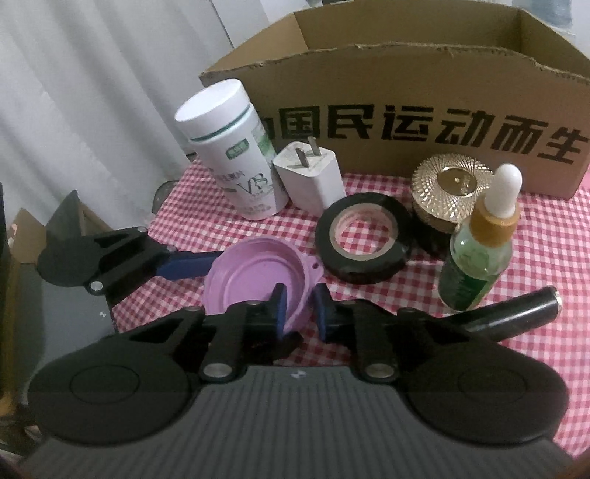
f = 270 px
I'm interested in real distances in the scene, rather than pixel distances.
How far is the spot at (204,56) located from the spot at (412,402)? 57.9 in
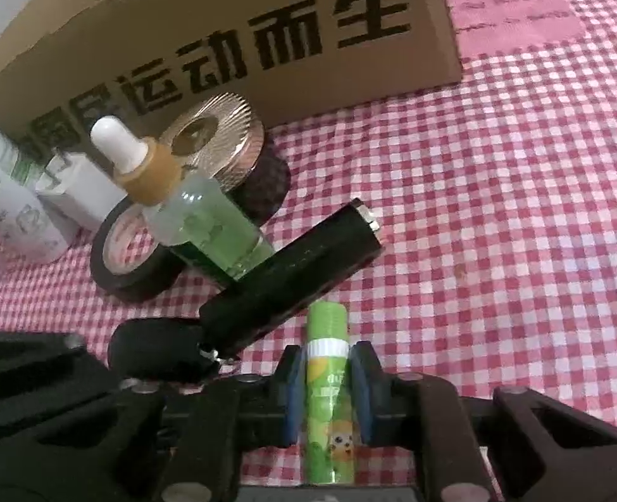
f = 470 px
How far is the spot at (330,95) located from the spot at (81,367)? 6.9 in
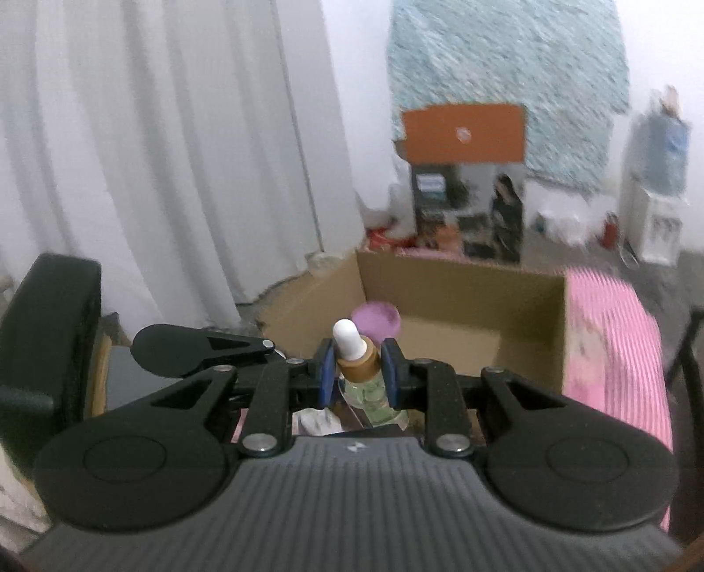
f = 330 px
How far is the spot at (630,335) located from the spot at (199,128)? 55.8 in
